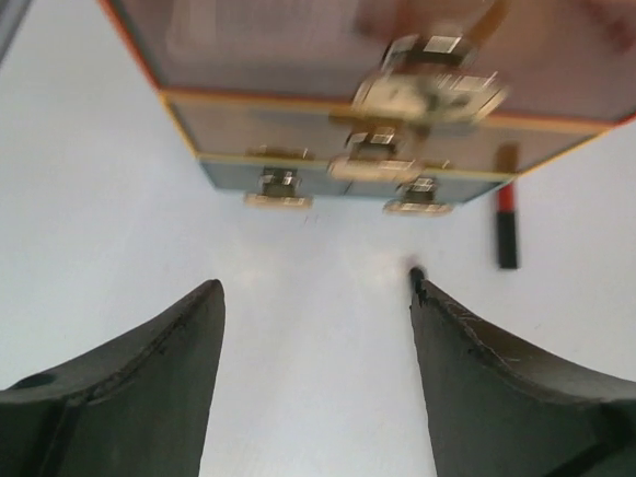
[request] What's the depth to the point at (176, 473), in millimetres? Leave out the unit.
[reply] 100
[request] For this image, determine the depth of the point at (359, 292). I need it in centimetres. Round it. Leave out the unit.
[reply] 31
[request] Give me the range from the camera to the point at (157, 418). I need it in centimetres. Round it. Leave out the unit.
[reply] 9
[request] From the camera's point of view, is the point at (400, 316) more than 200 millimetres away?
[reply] yes
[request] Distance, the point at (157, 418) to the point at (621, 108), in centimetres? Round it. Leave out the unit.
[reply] 16
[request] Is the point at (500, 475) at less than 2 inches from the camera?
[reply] no
